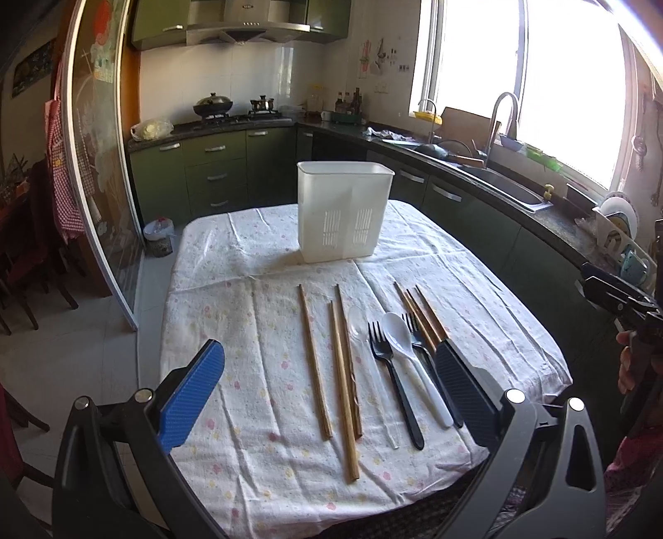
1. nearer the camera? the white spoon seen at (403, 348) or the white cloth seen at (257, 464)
white cloth
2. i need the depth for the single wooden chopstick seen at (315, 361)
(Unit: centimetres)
27.8
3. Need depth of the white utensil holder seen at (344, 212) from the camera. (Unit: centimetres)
38.3
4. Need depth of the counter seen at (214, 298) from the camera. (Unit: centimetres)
34.5
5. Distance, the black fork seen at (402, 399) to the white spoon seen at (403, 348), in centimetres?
7.2
